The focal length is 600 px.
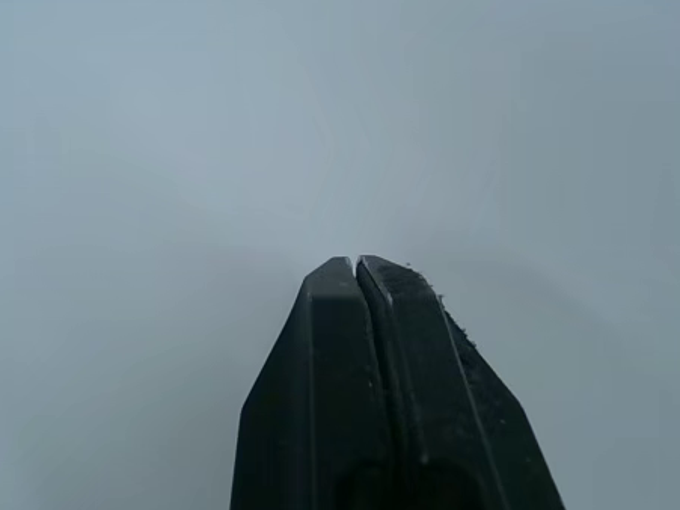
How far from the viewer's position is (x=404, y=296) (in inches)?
2.93

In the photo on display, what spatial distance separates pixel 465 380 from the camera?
0.07 meters

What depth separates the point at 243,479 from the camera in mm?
59

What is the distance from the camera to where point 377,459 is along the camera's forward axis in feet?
0.19

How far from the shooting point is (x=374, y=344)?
7.0 centimetres

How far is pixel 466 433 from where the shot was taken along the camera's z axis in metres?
0.06

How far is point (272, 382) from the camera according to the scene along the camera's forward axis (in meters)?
0.07
